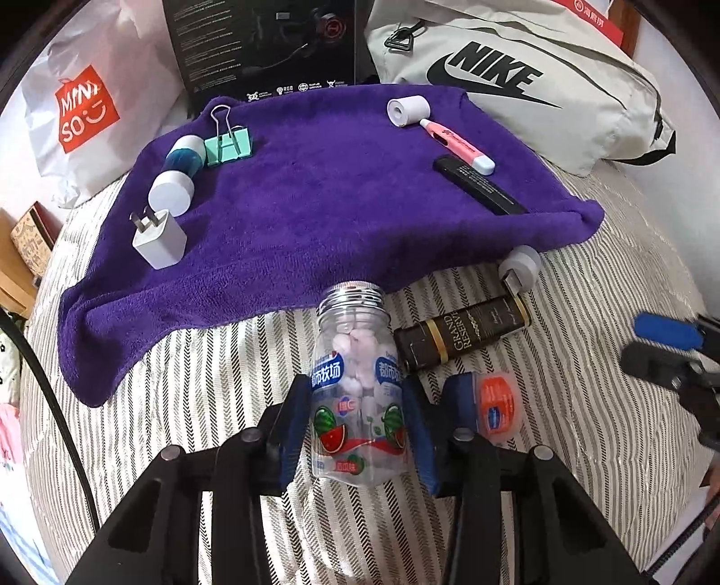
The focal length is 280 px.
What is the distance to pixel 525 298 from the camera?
0.478 ft

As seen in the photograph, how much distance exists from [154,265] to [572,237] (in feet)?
0.920

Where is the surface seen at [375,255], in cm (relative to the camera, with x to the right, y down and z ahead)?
(0.8, -2.5, 11.7)

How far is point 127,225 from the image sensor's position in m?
0.148

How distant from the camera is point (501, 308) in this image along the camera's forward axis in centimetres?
13.3

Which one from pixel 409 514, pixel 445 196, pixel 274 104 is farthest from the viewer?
pixel 274 104

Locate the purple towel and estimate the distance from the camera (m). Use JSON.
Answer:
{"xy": [314, 193], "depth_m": 0.175}

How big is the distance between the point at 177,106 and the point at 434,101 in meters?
0.305

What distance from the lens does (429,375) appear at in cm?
12.8

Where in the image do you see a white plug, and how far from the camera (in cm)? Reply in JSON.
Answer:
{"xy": [160, 240], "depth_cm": 13.2}

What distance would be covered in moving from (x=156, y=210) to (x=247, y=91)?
0.207 meters

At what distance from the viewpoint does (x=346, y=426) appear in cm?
8.9

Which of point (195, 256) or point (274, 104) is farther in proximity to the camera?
point (274, 104)

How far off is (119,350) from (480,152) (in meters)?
0.298

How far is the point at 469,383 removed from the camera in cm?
10.8

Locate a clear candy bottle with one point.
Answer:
(357,386)

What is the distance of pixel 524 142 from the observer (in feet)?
0.734

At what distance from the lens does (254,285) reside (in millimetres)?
117

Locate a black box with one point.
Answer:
(266, 45)

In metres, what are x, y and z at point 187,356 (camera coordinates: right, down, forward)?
(-0.094, 0.025, 0.132)

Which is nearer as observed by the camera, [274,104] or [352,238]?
[352,238]

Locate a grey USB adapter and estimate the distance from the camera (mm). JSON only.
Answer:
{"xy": [522, 266], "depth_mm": 131}

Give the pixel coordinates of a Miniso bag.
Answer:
(90, 107)
